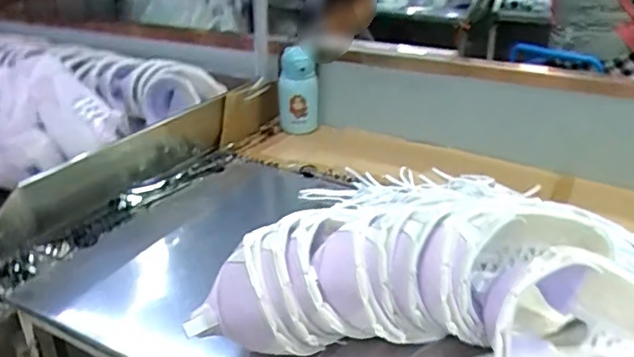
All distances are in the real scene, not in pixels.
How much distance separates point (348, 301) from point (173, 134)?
516mm

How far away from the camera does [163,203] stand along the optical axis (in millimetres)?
949

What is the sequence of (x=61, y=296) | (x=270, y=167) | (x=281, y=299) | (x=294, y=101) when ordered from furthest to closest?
1. (x=294, y=101)
2. (x=270, y=167)
3. (x=61, y=296)
4. (x=281, y=299)

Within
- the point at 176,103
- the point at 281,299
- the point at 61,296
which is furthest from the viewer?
the point at 176,103

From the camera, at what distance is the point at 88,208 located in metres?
0.879

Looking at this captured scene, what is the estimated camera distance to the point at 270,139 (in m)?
1.213

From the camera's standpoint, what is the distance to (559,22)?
2.400 metres

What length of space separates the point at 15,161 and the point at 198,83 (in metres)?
0.426

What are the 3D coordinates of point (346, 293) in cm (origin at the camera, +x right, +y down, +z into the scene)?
(3.2, 12.2, 59.6)

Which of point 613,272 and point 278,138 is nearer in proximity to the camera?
point 613,272

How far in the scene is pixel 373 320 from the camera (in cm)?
58.4

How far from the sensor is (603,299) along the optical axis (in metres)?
0.587

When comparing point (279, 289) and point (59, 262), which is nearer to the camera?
point (279, 289)

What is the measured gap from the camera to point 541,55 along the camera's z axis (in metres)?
2.344

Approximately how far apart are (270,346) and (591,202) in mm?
610

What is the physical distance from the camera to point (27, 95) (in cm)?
85.7

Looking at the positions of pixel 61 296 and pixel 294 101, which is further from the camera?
pixel 294 101

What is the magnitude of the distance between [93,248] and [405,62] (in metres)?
0.674

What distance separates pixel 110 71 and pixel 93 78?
1.68 inches

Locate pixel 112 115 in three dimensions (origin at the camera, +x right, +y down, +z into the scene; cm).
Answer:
(-36.7, -11.3, 100.2)

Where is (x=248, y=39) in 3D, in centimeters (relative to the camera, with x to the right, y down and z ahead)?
(-15.4, -31.0, 125.0)

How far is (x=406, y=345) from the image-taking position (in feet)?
2.047

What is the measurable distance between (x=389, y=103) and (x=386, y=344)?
0.669 metres
